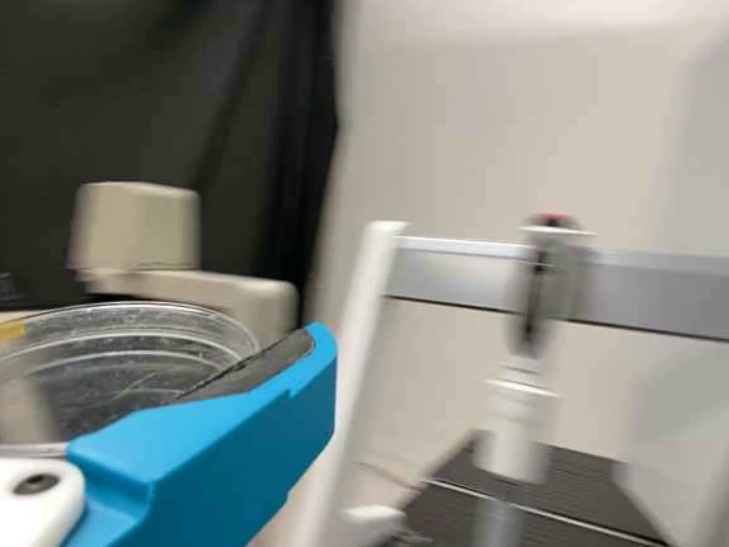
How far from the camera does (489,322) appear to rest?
1.049 meters

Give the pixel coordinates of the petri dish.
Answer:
[111, 377]

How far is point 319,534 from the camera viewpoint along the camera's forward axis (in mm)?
407

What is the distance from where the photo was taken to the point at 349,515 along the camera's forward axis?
0.446 meters

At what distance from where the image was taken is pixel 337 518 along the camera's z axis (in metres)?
0.427
